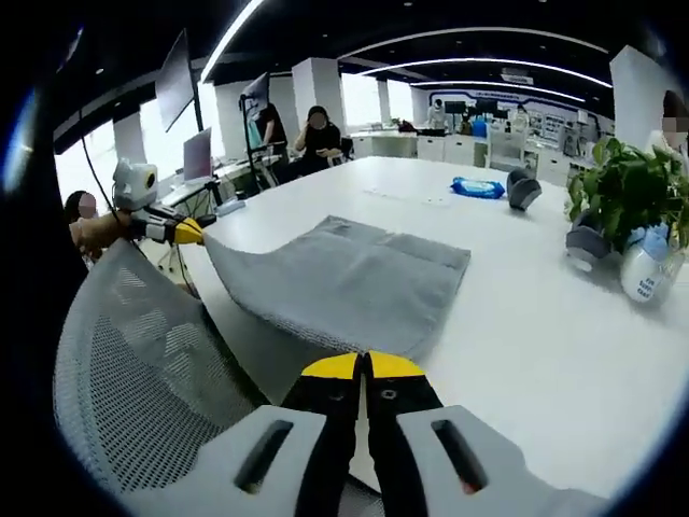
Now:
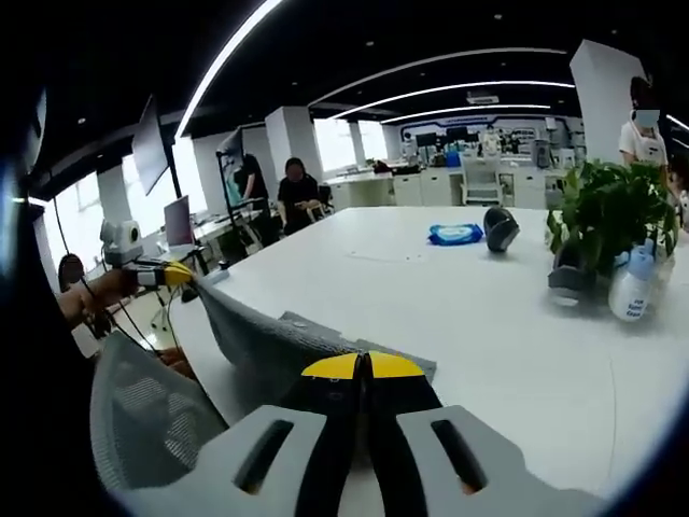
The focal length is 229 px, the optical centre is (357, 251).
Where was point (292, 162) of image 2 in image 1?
[316, 110]
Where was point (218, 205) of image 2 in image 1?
[236, 149]
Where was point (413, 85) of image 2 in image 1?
[448, 52]
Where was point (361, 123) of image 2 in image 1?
[390, 82]
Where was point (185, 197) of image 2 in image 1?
[207, 130]
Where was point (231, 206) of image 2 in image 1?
[252, 148]
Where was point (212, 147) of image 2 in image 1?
[236, 92]
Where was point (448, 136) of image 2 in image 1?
[477, 108]
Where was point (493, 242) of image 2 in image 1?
[514, 199]
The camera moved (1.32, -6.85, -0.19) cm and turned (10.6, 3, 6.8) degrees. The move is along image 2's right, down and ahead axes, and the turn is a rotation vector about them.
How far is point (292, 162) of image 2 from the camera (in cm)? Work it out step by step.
Match in image 1: (316, 110)
Lens distortion: too large to triangulate
Depth by eye ≈ 213.5 cm
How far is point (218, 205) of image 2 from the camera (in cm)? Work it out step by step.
Match in image 1: (236, 149)
Lens distortion: too large to triangulate
Depth by eye ≈ 414.1 cm
